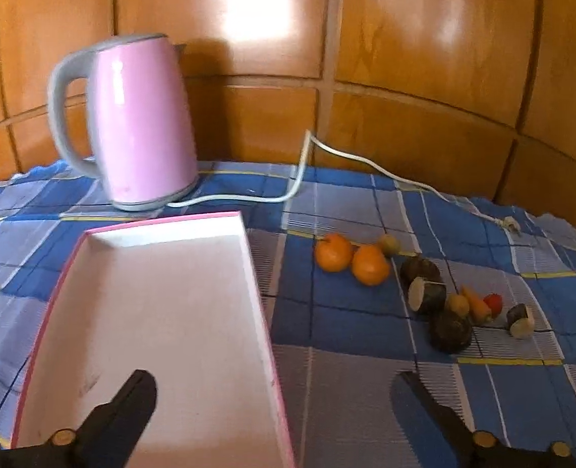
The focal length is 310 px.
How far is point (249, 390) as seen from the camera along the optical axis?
198mm

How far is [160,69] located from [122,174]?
0.488ft

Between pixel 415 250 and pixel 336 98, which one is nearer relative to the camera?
pixel 415 250

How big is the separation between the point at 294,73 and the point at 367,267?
363 mm

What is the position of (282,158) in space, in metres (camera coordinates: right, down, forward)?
(-0.009, -0.141, 0.564)

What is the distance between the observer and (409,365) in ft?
0.757

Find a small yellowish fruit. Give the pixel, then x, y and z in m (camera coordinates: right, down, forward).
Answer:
[389, 244], at (0.119, 0.010, 0.352)

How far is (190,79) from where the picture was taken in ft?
1.618

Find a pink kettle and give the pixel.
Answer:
(142, 120)

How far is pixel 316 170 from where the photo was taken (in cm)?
52.7

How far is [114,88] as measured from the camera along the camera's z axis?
0.311 m

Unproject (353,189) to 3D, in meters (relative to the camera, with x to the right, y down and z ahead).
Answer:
(0.105, -0.073, 0.489)

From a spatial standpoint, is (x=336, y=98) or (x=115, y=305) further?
(x=336, y=98)

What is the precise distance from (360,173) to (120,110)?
1.279ft

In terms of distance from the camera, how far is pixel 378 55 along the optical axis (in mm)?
444

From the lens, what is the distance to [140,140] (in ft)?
1.170

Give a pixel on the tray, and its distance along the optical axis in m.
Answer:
(155, 337), 0.229 m

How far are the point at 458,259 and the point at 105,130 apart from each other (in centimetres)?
48.9

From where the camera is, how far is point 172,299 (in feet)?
0.874

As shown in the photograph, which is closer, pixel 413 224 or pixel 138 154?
pixel 138 154
